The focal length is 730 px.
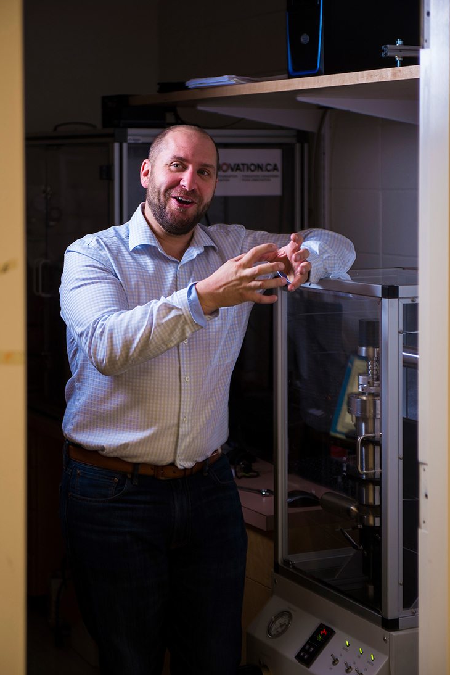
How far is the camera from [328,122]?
8.13 ft

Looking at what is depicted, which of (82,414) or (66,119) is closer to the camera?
(82,414)

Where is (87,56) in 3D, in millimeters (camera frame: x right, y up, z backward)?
(-647, 1318, -3437)

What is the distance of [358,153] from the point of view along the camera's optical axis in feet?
7.82

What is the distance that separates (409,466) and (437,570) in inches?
23.4

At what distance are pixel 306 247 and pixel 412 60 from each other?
20.1 inches

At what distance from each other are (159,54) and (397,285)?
2603 mm

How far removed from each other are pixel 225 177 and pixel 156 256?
816 mm

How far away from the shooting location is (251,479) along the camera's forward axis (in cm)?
220

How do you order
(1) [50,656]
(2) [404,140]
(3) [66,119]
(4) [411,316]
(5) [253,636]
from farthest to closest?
(3) [66,119], (1) [50,656], (2) [404,140], (5) [253,636], (4) [411,316]

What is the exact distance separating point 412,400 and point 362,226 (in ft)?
3.35

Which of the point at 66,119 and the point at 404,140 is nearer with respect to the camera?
the point at 404,140

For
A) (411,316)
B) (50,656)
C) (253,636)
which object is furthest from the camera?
(50,656)

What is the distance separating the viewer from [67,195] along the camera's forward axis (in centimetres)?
272

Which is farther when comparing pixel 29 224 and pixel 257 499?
pixel 29 224

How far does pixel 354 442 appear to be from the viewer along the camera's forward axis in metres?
1.63

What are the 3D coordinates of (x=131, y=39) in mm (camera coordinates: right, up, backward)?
(-449, 1433, -3523)

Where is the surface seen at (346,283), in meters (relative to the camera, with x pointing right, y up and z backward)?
(0.25, 0.11, -1.52)

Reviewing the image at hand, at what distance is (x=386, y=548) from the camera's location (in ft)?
4.79

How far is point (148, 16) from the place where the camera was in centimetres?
355

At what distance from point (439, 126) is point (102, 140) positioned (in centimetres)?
173

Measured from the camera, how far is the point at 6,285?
71 cm

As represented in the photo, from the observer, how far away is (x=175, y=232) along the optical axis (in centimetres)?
166
